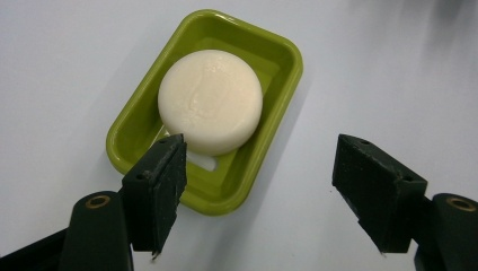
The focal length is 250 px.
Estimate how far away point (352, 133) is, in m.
0.196
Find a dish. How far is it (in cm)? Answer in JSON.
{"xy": [282, 85], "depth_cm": 17.2}
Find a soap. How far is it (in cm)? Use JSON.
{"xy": [210, 98], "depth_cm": 14.3}
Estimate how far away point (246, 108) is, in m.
0.144
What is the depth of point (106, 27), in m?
0.216
